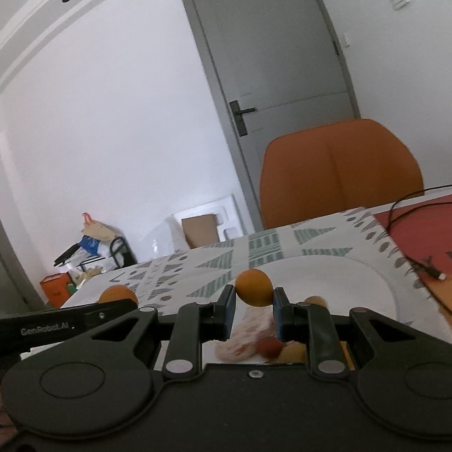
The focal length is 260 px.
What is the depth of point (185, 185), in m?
1.668
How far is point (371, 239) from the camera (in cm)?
34.9
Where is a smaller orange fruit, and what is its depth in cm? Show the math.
Position in the image: (253, 284)
Endpoints: (254, 268), (254, 306)
Span in pixels = 306 − 268 = 38 px
Actual span ≈ 2.1 cm
Depth = focal length × actual span / span in pixels = 260 × 2.1 / 38 = 14.4 cm
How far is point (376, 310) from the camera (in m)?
0.208
